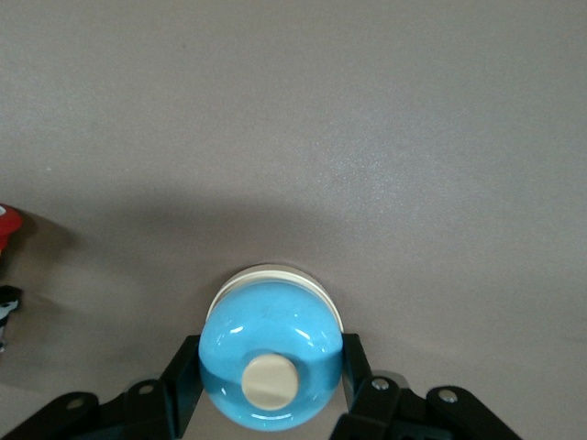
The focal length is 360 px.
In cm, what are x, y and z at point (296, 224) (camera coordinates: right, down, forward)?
(0.0, 0.1, 16.1)

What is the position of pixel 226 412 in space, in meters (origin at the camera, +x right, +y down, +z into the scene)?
(-0.027, 0.073, 0.135)

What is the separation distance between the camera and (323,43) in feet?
0.511

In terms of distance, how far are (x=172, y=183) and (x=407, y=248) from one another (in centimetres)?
11.1

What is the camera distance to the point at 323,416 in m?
0.168

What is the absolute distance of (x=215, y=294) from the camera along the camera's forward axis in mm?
161

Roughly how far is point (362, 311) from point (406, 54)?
0.118 meters

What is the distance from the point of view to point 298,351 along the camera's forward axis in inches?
5.09

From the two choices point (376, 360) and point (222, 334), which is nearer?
point (222, 334)

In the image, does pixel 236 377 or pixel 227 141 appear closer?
pixel 236 377

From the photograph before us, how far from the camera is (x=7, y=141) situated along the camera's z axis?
0.498 ft

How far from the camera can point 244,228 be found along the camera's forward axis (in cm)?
16.0

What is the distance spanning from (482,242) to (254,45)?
0.138 m

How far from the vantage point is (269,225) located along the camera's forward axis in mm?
161

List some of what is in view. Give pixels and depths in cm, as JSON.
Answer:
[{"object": "bell", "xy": [266, 316], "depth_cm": 13.1}]

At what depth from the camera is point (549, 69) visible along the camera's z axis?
163mm

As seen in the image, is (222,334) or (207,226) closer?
(222,334)

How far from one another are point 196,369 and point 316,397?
4.8 cm
